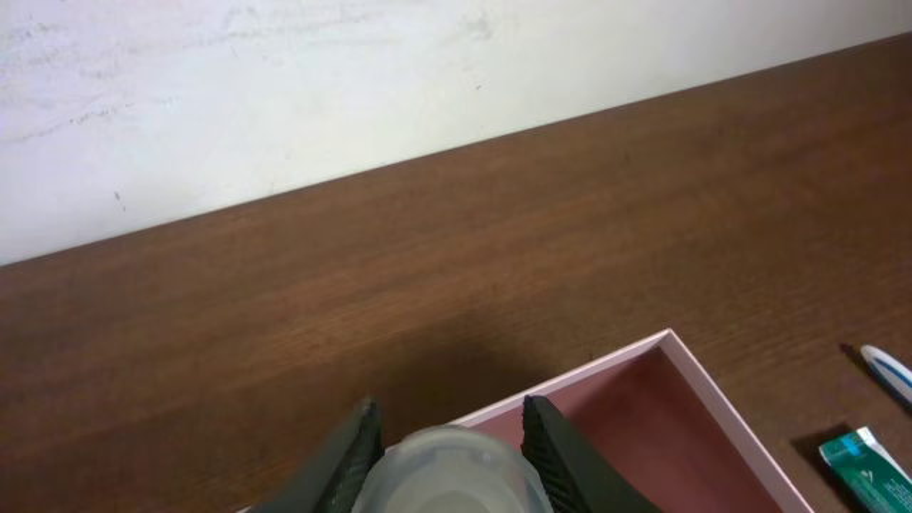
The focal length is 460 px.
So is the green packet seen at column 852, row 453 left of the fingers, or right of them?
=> right
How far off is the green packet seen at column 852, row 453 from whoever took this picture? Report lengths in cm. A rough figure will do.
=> 23 cm
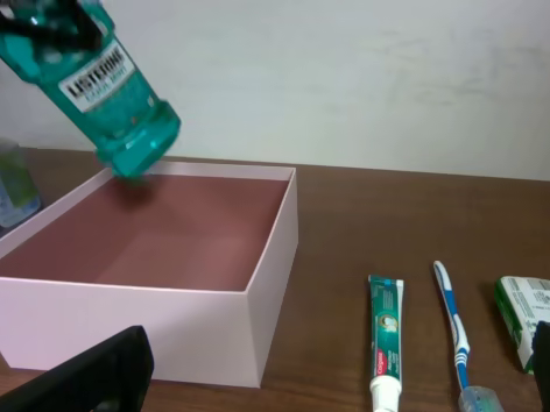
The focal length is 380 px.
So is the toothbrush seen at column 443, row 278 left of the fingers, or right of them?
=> right
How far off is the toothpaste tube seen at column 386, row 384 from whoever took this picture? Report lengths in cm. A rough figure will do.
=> 26 cm
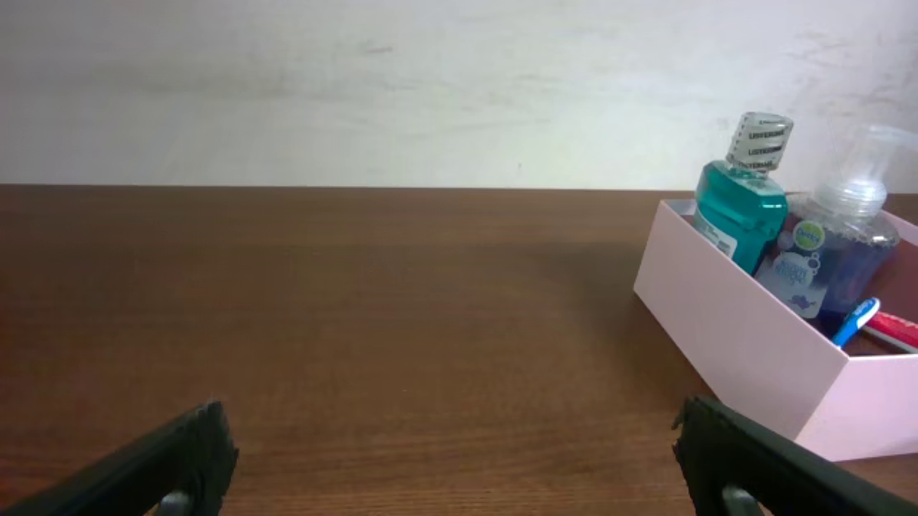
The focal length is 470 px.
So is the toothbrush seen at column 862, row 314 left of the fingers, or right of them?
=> right
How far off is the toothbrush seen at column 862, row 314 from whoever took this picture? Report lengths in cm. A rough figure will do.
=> 36 cm
